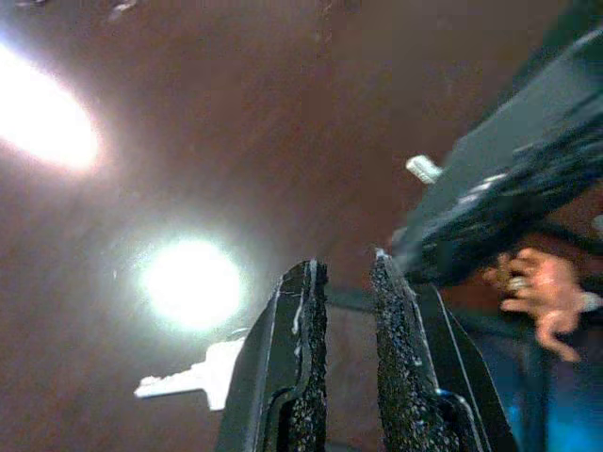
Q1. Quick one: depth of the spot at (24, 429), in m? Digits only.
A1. 0.163

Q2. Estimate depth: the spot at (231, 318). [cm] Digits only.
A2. 15.9

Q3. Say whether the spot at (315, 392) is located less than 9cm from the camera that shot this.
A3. yes

